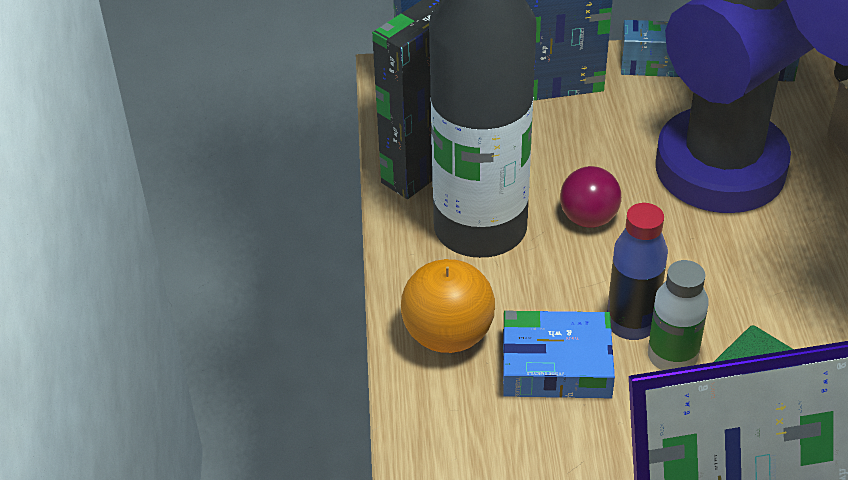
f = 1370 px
How far is the ball seen at <590, 196> from me, looking through this camera? No need to be exact. Say it as you would aloud.
four feet

Report the depth value at the box seen at <557, 354>. No need to be exact. Say it as you would aloud.
four feet

Nearer to camera: the bottle seen at <679, 317>, or the surface at <668, 202>?
the bottle seen at <679, 317>

How far away from the viewer does the surface at <736, 119> sit? No need to be exact. Say it as you would aloud.
four feet

Report the depth value at the surface at <360, 330>. No need to be exact. Say it as you would aloud.
seven feet

